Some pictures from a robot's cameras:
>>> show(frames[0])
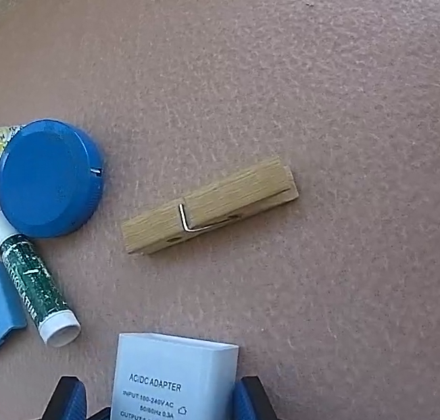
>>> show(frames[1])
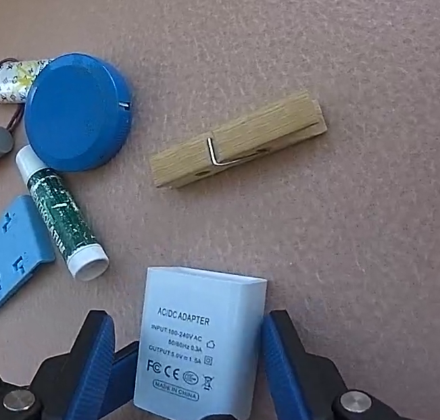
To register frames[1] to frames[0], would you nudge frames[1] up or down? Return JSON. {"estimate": "down"}
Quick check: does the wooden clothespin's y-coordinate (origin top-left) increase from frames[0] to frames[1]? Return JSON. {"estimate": "no"}
